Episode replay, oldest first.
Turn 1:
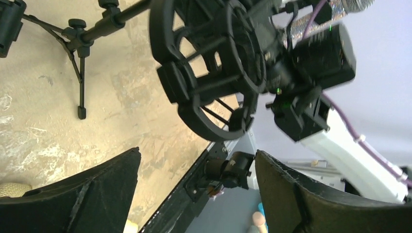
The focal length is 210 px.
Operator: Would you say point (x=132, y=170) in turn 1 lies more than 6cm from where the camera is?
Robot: Yes
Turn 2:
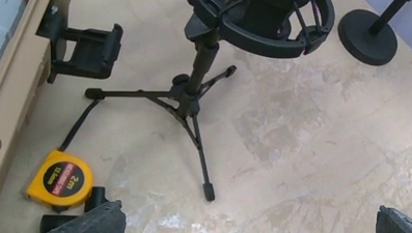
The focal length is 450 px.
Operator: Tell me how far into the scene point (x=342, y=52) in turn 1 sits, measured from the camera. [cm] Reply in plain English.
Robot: Depth: 23.1cm.
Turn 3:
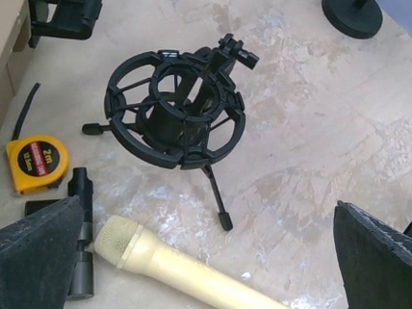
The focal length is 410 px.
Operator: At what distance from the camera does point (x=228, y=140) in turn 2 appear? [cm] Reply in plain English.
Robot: Estimated at 58.3cm.
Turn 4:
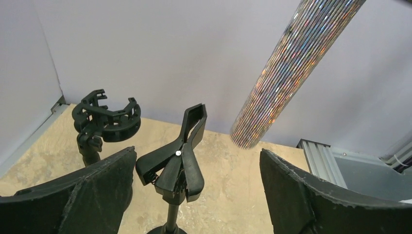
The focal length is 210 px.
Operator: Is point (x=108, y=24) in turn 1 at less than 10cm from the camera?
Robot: No
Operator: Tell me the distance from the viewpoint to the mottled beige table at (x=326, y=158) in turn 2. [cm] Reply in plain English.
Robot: Roughly 60.5cm from the viewpoint.
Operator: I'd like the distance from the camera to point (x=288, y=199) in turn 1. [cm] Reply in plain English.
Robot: About 8.7cm.
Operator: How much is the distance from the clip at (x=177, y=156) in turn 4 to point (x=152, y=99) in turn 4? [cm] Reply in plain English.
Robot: About 47.3cm.
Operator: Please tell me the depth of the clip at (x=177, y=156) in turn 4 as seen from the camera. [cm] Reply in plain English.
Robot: About 15.5cm from the camera.
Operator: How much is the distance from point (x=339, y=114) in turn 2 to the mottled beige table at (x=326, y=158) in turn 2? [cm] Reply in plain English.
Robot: roughly 8.3cm
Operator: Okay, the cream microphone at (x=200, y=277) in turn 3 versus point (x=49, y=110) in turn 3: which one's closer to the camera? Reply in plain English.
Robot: The cream microphone at (x=200, y=277) in turn 3 is closest.
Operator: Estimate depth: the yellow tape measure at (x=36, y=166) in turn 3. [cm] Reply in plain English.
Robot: 42.9cm.
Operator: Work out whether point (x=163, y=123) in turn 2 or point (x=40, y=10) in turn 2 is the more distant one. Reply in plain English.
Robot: Probably point (x=163, y=123) in turn 2.
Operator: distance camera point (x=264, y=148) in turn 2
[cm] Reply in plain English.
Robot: Maybe 58.9cm.
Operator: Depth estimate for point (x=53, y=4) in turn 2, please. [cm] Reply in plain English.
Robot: Maybe 42.5cm.
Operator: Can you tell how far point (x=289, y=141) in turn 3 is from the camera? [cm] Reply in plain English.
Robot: About 54.4cm.
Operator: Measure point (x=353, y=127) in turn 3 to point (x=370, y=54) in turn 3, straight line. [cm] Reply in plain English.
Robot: Around 15.4cm.
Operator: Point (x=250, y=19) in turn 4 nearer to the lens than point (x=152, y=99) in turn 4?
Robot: Yes
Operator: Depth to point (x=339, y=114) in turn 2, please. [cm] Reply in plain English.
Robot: Around 64.8cm.
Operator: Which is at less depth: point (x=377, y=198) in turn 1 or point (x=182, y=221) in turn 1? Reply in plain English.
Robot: Looks like point (x=377, y=198) in turn 1.
